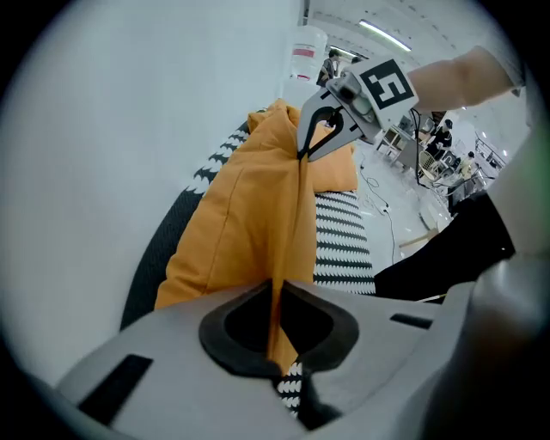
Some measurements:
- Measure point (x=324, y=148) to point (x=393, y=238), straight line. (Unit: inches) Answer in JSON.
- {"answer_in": 61.9}
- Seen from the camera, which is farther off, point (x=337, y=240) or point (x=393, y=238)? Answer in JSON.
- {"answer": "point (x=393, y=238)"}
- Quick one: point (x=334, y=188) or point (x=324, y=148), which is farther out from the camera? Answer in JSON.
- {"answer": "point (x=334, y=188)"}
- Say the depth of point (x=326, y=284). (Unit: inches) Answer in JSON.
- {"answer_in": 17.3}
